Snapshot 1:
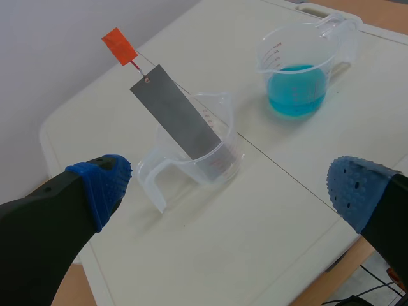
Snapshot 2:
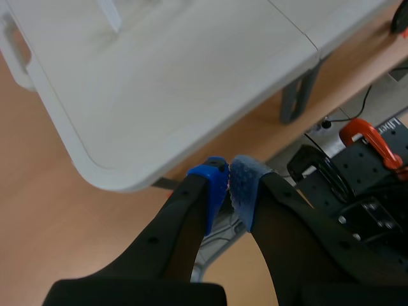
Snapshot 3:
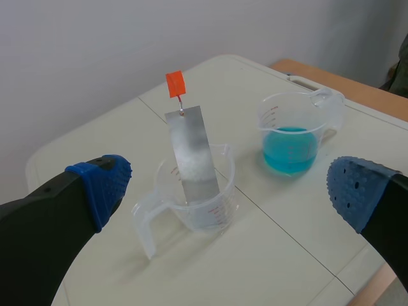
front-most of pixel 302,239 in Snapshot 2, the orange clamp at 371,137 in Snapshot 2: pixel 302,239 in Snapshot 2
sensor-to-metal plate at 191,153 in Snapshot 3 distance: 314 millimetres
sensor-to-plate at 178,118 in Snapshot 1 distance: 312 millimetres
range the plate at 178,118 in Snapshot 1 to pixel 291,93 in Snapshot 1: 147 millimetres
